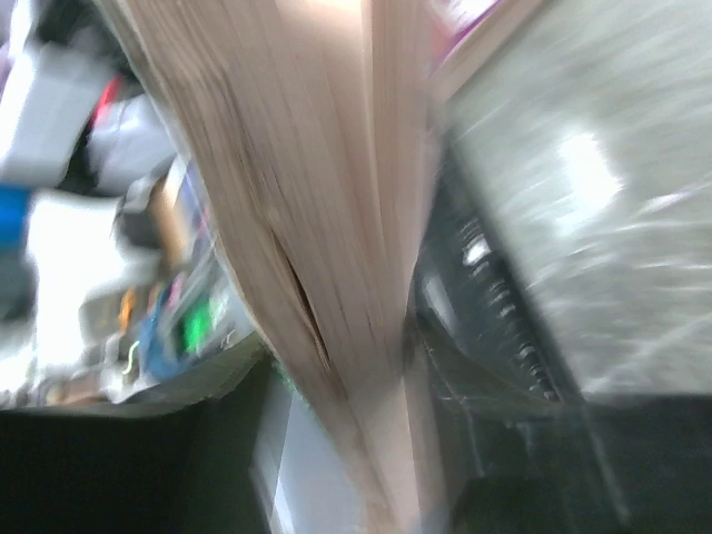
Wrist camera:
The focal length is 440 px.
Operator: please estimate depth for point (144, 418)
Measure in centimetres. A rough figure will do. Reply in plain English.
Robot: From where the picture was taken, point (144, 418) is about 6 cm away.
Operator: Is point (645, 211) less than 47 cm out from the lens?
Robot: Yep.
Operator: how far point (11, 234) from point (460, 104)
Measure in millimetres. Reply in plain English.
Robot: Between point (11, 234) and point (460, 104), the distance is 2323 mm.
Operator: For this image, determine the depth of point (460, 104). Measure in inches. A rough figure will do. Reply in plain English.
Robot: The estimated depth of point (460, 104) from the camera is 16 in.
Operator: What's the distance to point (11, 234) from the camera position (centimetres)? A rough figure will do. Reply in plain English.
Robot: From the lens, point (11, 234) is about 198 cm away.
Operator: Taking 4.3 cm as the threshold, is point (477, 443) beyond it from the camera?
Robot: Yep.
